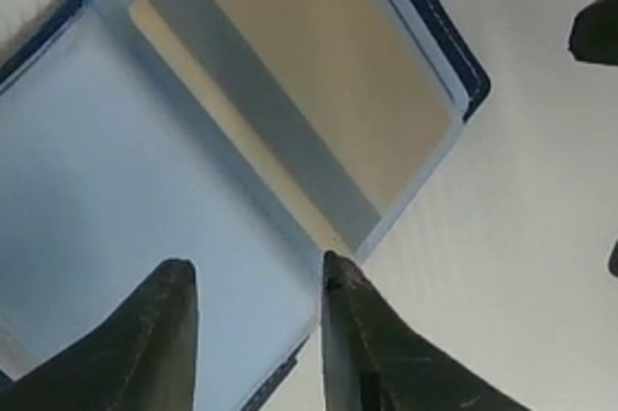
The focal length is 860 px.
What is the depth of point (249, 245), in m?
0.205
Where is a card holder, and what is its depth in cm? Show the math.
Location: (243, 95)
Edge pixels: (61, 0), (369, 249)
Size in pixels = √((369 - 61)² + (249 - 0)²) = 396 px
Actual size ≈ 9.9 cm
Depth = focal length × actual size / size in pixels = 860 × 9.9 / 396 = 21.5 cm
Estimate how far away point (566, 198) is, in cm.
28.2
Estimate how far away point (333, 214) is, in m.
0.217
